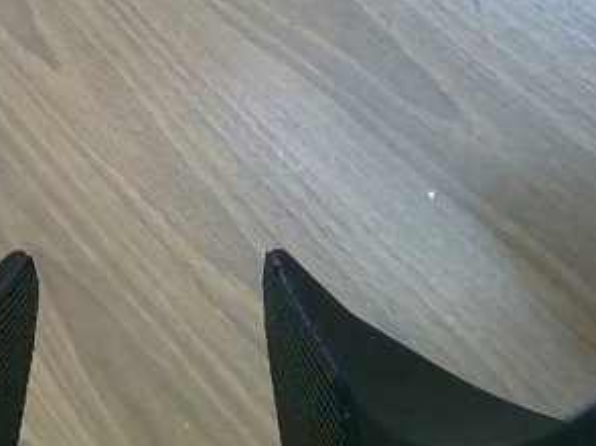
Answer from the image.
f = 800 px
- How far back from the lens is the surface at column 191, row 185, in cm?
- ~25.2 centimetres
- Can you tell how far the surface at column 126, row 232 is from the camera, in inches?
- ~10.6 inches
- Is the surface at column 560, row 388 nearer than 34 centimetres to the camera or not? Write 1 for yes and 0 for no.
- 1
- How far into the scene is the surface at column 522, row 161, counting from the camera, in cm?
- ~19.5 centimetres
